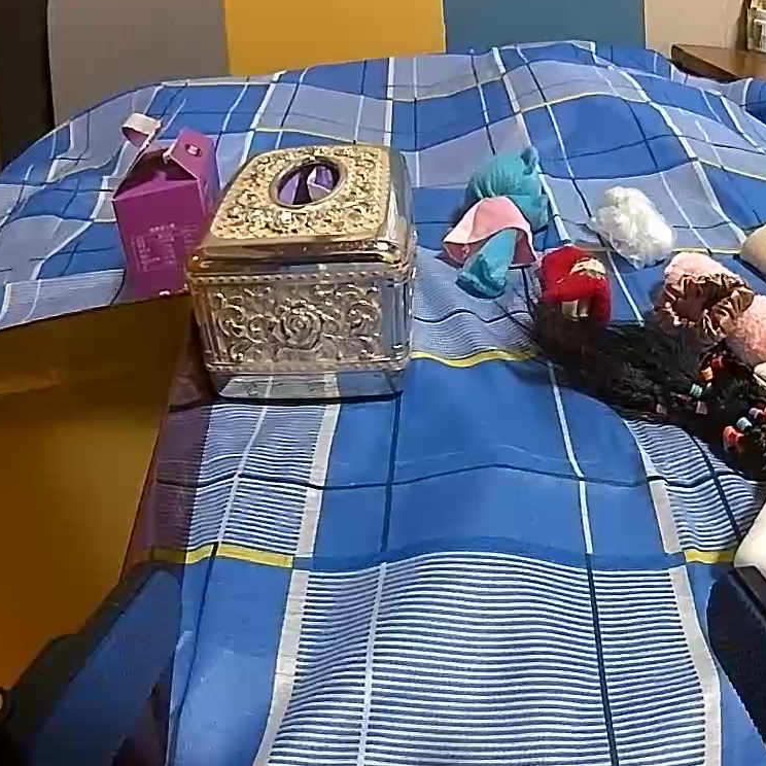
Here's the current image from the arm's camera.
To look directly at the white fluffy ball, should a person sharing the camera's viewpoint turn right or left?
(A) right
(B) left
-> A
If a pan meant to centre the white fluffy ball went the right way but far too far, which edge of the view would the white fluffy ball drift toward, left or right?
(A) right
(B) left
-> B
